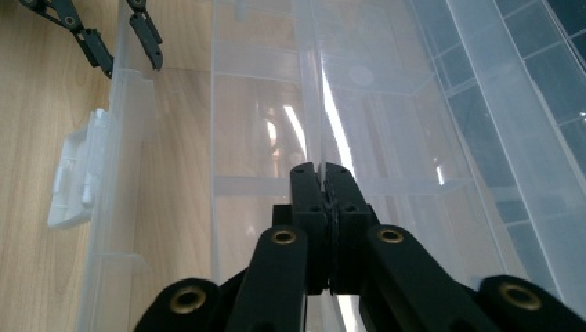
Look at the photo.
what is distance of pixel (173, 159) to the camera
11.4 in
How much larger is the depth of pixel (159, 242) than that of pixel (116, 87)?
2.2 in
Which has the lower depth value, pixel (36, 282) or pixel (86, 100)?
Pixel (36, 282)
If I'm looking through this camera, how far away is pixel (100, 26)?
12.7 in
